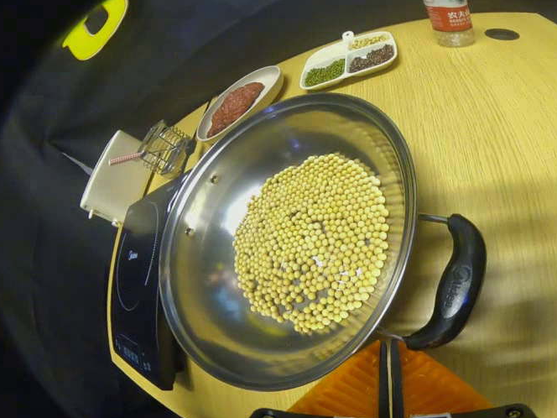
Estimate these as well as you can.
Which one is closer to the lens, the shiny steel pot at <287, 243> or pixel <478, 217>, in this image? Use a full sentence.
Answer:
Of the shiny steel pot at <287, 243> and pixel <478, 217>, the camera is closer to pixel <478, 217>.
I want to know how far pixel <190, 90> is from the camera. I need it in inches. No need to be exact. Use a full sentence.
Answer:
Pixel <190, 90> sits 25 in from the camera.
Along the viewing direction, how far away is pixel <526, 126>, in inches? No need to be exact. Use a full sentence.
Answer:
Seen from the camera, pixel <526, 126> lies at a depth of 7 in.
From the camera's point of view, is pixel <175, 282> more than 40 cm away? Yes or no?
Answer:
No
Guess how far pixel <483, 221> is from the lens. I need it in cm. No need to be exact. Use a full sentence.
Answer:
The depth of pixel <483, 221> is 16 cm.
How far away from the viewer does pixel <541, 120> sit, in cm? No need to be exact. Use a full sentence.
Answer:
Pixel <541, 120> has a depth from the camera of 16 cm.
